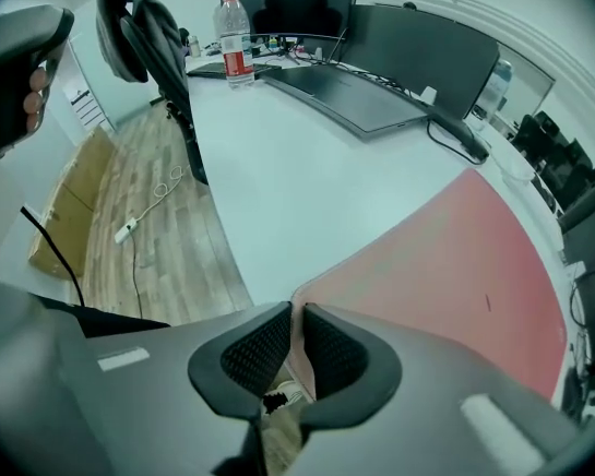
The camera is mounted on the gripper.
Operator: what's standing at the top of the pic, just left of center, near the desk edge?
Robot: Clear plastic bottle with a label
Operator: What's the spatial distance between the spot at pixel (365,117) and the closed grey laptop at (349,96)? Round it.
Robot: ~8 centimetres
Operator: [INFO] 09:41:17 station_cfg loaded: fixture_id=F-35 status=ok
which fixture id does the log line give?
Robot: The fixture id in the log is F-35.
Operator: Depth estimate for the closed grey laptop at (349,96), please. Round it.
Robot: ~23 centimetres
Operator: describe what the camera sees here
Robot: A gripper is holding a thin pinkish-red sheet at the edge of a white office desk, with a closed laptop, a bottle and a monitor further back.
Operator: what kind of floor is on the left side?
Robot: It's a wood-look plank floor.
